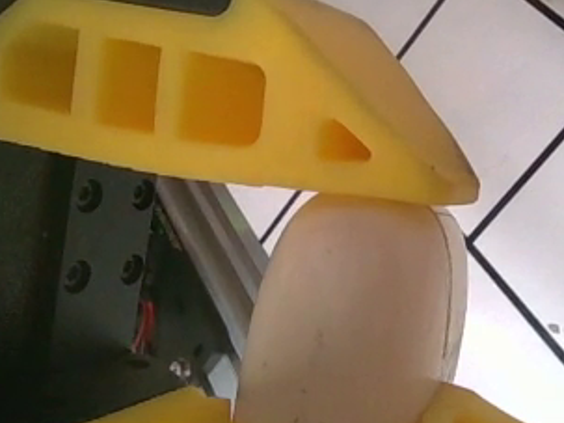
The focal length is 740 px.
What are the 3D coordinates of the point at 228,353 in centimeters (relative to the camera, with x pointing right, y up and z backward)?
(-3.2, -8.4, -44.6)

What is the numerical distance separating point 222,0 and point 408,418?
0.05 m

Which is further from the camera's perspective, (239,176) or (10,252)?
(10,252)

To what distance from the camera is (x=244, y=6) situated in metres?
0.08

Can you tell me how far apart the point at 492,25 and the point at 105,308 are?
259mm

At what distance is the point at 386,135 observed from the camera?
0.271ft

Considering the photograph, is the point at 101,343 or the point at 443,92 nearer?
the point at 101,343

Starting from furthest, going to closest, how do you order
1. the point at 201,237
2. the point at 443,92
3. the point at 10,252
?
the point at 201,237, the point at 443,92, the point at 10,252

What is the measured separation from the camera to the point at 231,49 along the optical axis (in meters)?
0.09

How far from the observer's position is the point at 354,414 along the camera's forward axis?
0.263 ft

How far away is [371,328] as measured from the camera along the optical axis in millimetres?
81

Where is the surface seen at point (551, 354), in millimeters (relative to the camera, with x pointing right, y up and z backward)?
(111, -58, -301)

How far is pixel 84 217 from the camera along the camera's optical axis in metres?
0.14

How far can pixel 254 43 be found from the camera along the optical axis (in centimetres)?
8.5

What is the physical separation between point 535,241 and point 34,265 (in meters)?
0.23

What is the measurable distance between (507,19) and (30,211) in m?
0.27

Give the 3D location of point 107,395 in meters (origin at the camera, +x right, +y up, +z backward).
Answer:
(-0.032, -0.033, -0.136)

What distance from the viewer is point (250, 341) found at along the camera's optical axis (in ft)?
0.29

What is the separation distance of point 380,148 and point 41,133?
0.140 feet

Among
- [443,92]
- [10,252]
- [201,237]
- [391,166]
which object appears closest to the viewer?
[391,166]

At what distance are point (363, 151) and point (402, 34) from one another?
31.1 centimetres

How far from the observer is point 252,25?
8.4 cm

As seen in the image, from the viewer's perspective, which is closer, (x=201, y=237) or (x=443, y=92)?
(x=443, y=92)
